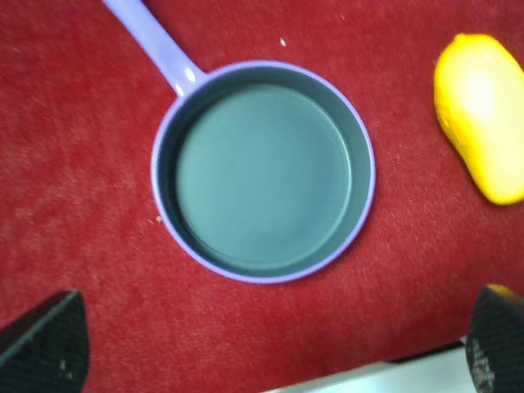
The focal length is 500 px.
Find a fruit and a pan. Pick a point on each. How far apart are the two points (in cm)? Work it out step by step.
Fruit: pixel (483, 115), depth ≈ 33.2 cm
Pan: pixel (264, 171), depth ≈ 35.8 cm
Offset across the image ≈ 14.9 cm
Depth offset = 35.8 - 33.2 = 2.6 cm
Total distance = √(offset across the image² + depth offset²) = √(14.9² + 2.6²) = 15.1 cm
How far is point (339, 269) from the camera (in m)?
0.36
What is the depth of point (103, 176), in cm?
34.6
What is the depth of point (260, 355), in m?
0.35
